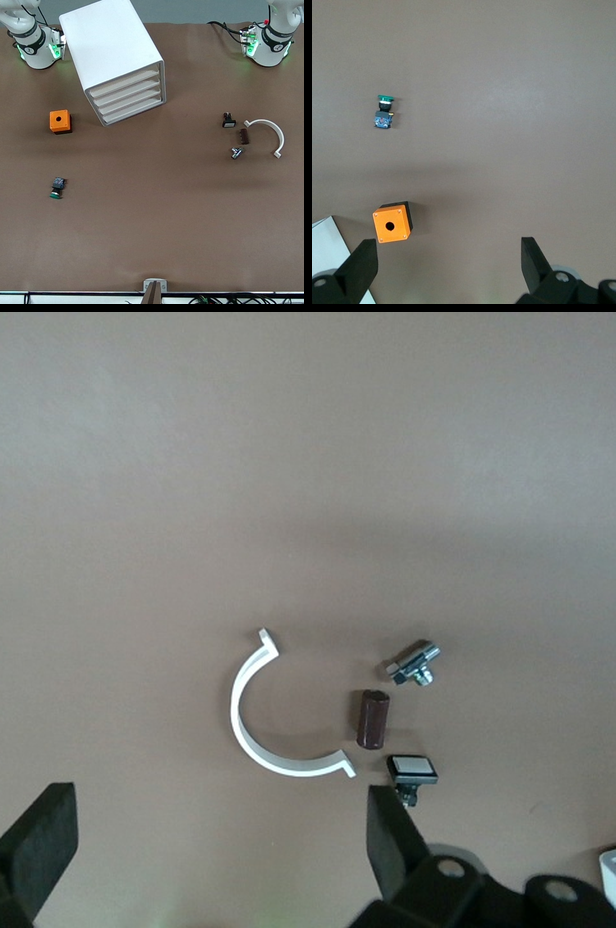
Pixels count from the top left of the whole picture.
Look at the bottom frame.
| end effector advance needed to reach the white curved clip at pixel (252, 747) | 38.5 centimeters |
| the white curved clip at pixel (252, 747) left/right from fingers | right by 0.9 centimeters |
